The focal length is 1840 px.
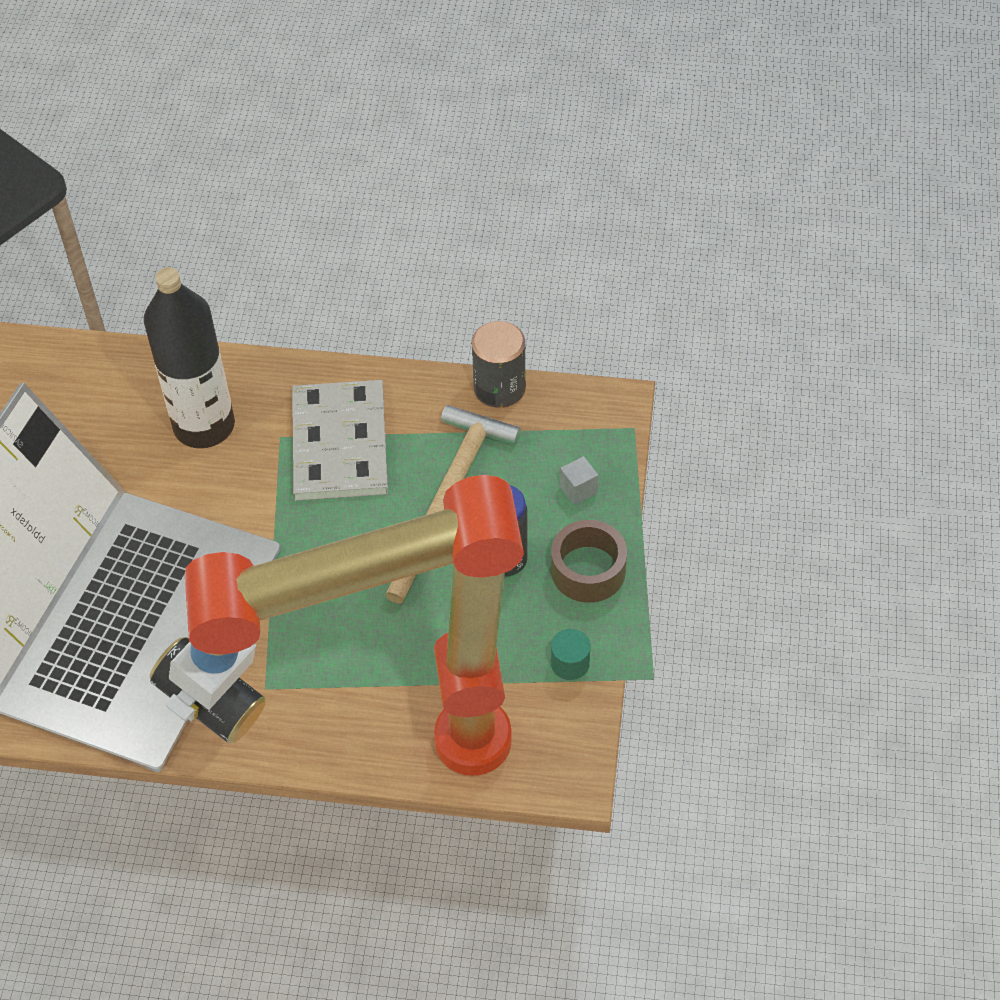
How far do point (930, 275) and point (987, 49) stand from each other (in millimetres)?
678

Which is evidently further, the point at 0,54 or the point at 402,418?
the point at 0,54

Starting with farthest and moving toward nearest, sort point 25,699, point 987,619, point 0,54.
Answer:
point 0,54
point 987,619
point 25,699

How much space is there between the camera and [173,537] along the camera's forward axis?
246.9cm

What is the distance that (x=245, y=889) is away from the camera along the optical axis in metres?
2.918

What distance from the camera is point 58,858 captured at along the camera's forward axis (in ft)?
9.689

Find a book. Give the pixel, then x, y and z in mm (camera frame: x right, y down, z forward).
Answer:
(339, 440), at (-222, -82, 2549)

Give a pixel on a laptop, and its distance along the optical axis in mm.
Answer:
(92, 590), 2422 mm

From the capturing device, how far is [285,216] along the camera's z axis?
3738 mm

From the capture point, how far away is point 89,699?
7.646ft

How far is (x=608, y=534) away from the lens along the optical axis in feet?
7.941

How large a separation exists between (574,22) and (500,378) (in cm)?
176.2

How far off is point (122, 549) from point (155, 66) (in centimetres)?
185.3

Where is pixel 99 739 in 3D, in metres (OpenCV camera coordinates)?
(-0.501, 0.299, 2.299)

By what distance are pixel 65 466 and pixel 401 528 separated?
2.370 feet

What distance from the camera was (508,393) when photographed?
101.19 inches

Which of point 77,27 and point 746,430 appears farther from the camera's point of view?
point 77,27

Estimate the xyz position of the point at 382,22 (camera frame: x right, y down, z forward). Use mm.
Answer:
(-259, -1055, 4063)

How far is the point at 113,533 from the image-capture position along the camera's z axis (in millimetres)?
2474
